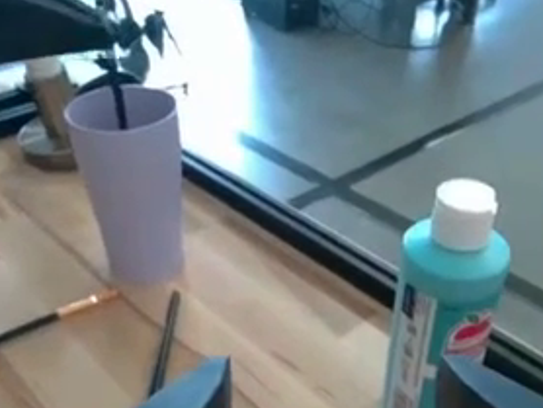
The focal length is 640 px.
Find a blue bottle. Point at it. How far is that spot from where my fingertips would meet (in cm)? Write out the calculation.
Where the fingertips would meet: at (349, 386), depth ≈ 10.9 cm
Blue bottle: at (454, 262), depth ≈ 28.4 cm
Forward = object depth - fingertip depth = 28.4 - 10.9 = 17.5 cm
Right of the fingertips ≈ 6.4 cm
Down from the fingertips ≈ -2.5 cm
Total distance = sqrt(forward^2 + right^2 + down^2) = sqrt(17.5^2 + 6.4^2 + (-2.5)^2) = 18.8 cm
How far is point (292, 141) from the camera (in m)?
2.52
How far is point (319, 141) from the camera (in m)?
2.51
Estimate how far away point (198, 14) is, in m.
3.73
